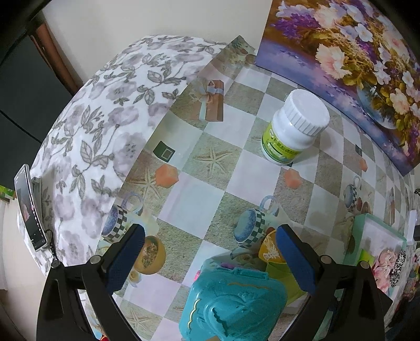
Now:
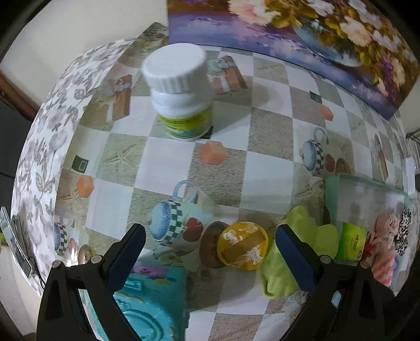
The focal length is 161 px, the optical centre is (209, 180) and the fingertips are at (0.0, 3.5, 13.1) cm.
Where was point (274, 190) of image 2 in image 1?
[325, 217]
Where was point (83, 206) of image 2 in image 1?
[160, 196]
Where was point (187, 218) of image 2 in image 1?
[267, 227]
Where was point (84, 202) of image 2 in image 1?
[162, 192]
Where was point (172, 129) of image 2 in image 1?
[277, 153]
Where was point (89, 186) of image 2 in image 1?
[172, 177]
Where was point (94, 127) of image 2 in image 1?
[185, 119]
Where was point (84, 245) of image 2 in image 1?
[150, 237]
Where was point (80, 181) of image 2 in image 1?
[162, 169]
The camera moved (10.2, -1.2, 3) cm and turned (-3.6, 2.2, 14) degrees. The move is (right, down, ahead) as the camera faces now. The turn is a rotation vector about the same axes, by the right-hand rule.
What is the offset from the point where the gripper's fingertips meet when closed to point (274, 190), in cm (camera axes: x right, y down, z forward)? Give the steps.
Same point in image 1: (325, 217)
Lens distortion: too large to triangulate
Depth ≈ 17.3 cm
Right of the camera ≈ 7.5 cm
Down from the camera ≈ 1.1 cm
Offset = (right, down, depth) - fingertips = (7.5, 1.1, 17.3) - (0.0, 3.5, 13.1) = (7.5, -2.4, 4.2) cm
Would closing now pinch that exact spot? no
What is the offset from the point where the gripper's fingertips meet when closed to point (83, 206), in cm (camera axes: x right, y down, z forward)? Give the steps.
Same point in image 1: (160, 196)
Lens distortion: too large to triangulate
Depth ≈ 16.3 cm
Right of the camera ≈ -16.6 cm
Down from the camera ≈ 3.4 cm
Offset = (right, down, depth) - fingertips = (-16.6, 3.4, 16.3) - (0.0, 3.5, 13.1) = (-16.6, -0.1, 3.2) cm
Would closing now pinch that exact spot? no
